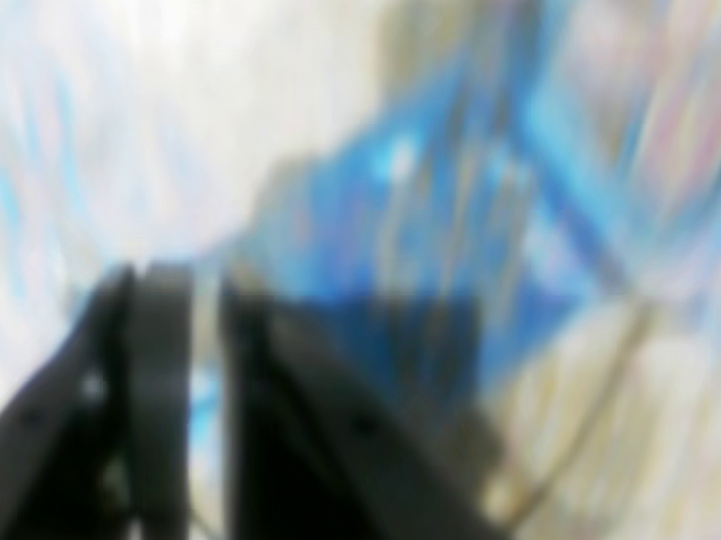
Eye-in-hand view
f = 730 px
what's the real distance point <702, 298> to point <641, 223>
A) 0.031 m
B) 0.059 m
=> A
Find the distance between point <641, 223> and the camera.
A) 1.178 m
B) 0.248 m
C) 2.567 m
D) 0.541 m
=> B
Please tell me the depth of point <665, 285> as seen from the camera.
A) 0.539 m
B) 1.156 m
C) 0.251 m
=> C
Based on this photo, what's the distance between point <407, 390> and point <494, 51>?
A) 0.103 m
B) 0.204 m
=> A
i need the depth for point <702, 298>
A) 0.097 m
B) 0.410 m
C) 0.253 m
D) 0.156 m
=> C
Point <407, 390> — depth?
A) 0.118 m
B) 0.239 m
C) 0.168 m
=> B
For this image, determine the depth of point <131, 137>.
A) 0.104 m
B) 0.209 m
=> B
